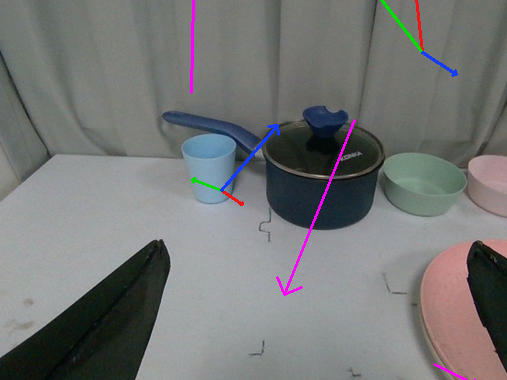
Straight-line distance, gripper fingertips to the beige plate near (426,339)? The beige plate near (426,339) sits 30.3 cm from the gripper's fingertips.
